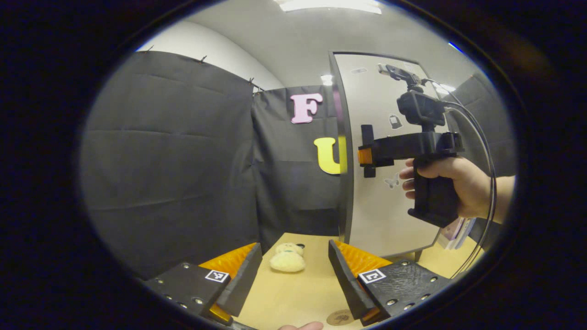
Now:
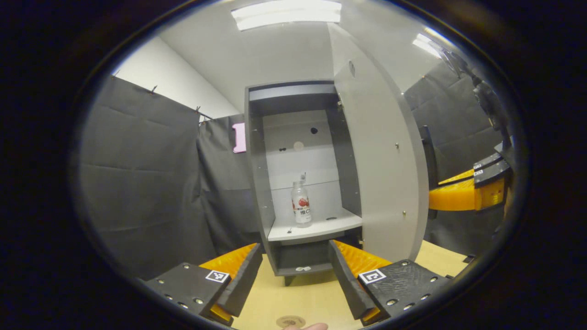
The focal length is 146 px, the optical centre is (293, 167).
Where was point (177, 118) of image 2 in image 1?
[230, 87]
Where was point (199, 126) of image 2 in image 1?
[253, 96]
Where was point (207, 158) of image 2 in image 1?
[262, 128]
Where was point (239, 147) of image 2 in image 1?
[298, 118]
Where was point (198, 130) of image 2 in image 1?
[253, 99]
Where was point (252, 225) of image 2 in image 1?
[305, 201]
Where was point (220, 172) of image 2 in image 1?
[277, 142]
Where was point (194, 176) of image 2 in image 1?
[247, 145]
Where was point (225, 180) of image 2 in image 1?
[281, 150]
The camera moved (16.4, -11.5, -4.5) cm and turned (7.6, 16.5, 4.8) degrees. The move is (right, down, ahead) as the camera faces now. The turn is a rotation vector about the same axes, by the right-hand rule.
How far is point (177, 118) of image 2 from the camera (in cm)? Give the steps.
In image 1: (230, 87)
Lens distortion: too large to triangulate
Estimated depth ≈ 100.9 cm
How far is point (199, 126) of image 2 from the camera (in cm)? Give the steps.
In image 1: (253, 96)
Lens distortion: too large to triangulate
Estimated depth ≈ 134.9 cm
